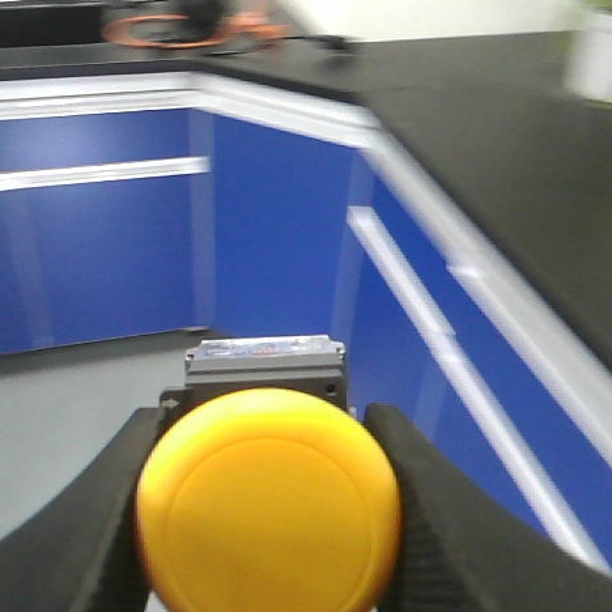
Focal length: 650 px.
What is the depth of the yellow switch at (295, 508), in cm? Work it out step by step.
Physical size ≈ 3.5 cm
Endpoints: (136, 508), (400, 508)
Size in the image = 400 − 136 = 264 px
Distance = focal length × physical size / size in the image = 650 × 3.5 / 264 = 8.6 cm
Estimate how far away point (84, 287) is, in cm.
152.3
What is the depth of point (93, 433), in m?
1.568
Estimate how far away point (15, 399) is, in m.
1.662
